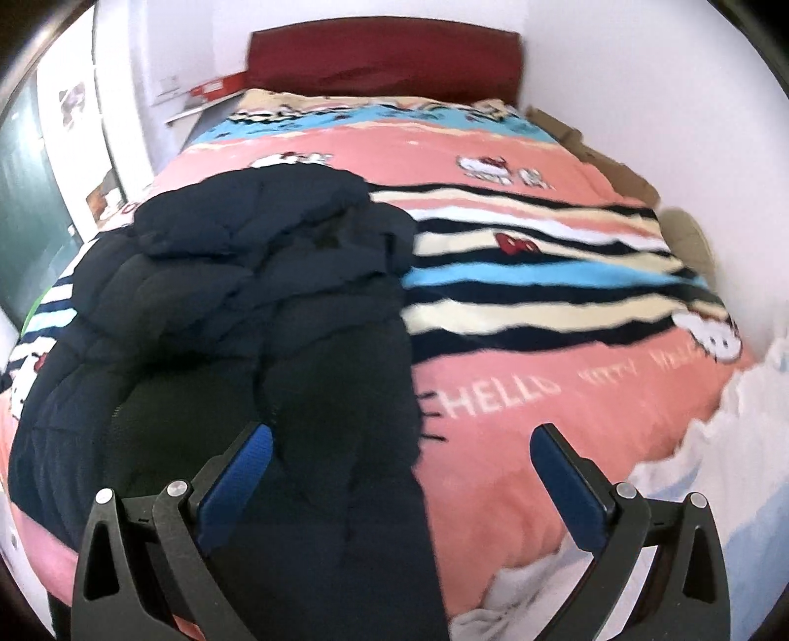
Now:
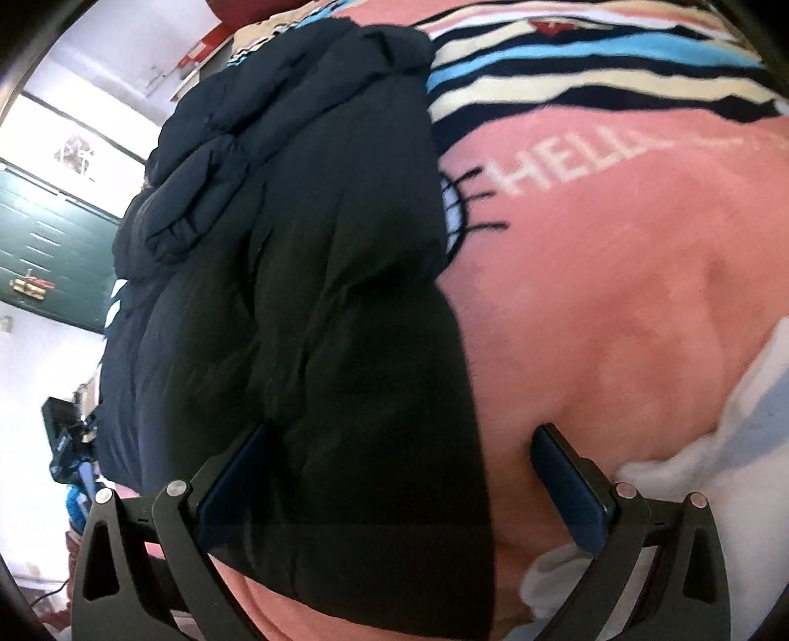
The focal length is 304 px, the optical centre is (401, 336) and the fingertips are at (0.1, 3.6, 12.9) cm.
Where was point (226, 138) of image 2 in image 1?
[248, 273]
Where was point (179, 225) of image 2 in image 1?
[187, 331]
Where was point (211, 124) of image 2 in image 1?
[231, 244]
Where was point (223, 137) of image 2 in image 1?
[245, 269]
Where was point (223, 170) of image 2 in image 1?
[236, 299]
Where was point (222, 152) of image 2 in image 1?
[242, 284]
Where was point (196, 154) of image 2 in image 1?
[217, 270]
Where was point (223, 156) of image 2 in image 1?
[241, 288]
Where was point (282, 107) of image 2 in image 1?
[298, 265]
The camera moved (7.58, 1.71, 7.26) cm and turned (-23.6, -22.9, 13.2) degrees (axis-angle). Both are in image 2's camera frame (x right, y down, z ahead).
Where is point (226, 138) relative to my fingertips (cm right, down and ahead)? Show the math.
Match in image 1: (248, 273)
Lens distortion: too large to triangulate
Depth by eye ≈ 16.9 cm
Right of the camera ≈ -13.6 cm
Down from the camera ≈ -15.3 cm
Offset = (right, down, depth) - fingertips = (-13.6, -15.3, 16.9) - (0.1, 3.6, 12.9) = (-13.7, -18.9, 4.0) cm
Would closing now pinch that exact spot? no
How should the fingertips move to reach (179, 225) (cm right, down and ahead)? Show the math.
Match in image 1: (187, 331)
Lens distortion: too large to triangulate
Depth by eye ≈ 17.8 cm
Right of the camera ≈ -17.3 cm
Down from the camera ≈ -8.7 cm
Offset = (right, down, depth) - fingertips = (-17.3, -8.7, 17.8) - (0.1, 3.6, 12.9) = (-17.4, -12.3, 4.9) cm
Would closing now pinch that exact spot? no
